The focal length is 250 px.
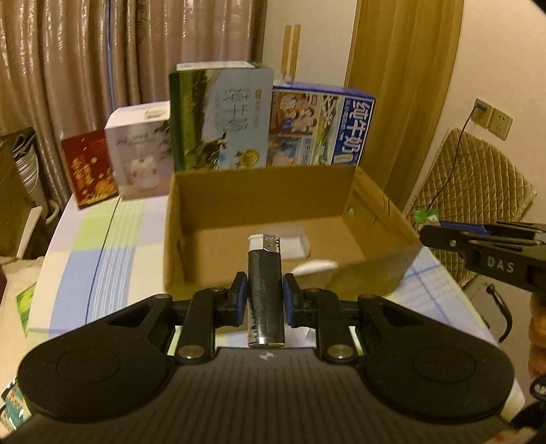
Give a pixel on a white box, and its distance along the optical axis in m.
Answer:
(140, 153), 0.449 m

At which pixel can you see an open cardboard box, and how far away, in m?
[259, 191], 0.433 m

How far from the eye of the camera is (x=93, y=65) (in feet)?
2.98

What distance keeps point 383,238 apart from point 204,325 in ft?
1.25

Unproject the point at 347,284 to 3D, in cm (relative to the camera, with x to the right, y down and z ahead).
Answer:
(10.0, 8.4, 29.9)

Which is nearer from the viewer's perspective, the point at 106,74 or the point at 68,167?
the point at 68,167

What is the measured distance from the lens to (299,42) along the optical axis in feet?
2.57

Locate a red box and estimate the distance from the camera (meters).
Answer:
[89, 167], 0.430 meters

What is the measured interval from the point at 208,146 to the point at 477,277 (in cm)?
101.3

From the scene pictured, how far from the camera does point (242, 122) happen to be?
18.97 inches

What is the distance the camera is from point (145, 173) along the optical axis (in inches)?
18.92

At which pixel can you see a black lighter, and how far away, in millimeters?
[265, 287], 129 millimeters

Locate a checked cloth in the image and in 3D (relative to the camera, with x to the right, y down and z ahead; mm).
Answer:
[102,246], at (-307, 55, 402)

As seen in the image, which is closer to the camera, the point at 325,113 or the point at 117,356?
the point at 117,356

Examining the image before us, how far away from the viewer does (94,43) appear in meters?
0.83

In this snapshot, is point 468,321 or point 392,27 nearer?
point 468,321

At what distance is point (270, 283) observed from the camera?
13.0 centimetres

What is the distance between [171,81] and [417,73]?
0.75 metres

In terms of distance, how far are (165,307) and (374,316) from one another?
74 mm

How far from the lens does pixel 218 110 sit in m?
0.45

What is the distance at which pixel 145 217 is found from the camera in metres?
0.48

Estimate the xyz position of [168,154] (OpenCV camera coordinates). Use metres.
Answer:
(-0.197, -0.125, 0.473)

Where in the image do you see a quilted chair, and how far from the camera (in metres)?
[478,191], 0.634 metres
